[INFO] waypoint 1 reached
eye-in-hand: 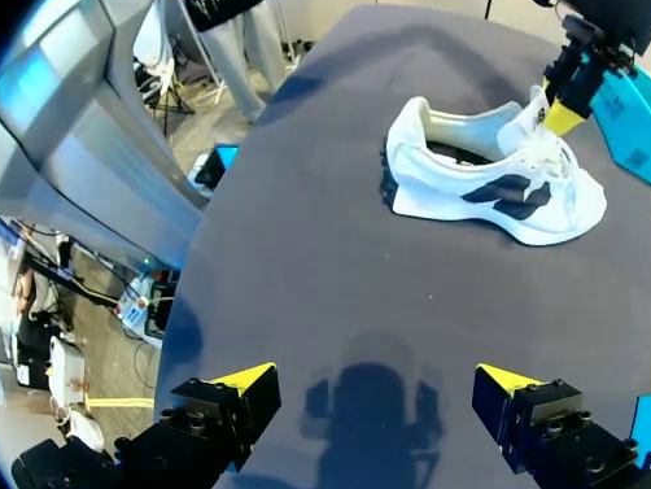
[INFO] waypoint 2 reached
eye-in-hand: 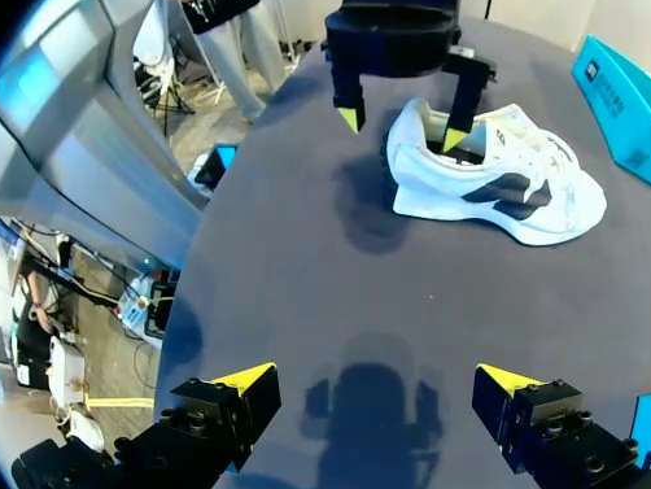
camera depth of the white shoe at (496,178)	20.7 centimetres
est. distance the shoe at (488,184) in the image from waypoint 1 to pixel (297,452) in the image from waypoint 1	32.4 centimetres
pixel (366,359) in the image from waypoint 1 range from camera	24.4 centimetres
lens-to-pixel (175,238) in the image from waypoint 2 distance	65.5 centimetres
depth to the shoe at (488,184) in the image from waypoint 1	21.5 centimetres
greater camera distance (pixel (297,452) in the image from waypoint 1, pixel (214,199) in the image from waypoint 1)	pixel (214,199) in the image from waypoint 1
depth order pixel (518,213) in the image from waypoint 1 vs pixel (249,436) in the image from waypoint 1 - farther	pixel (518,213) in the image from waypoint 1
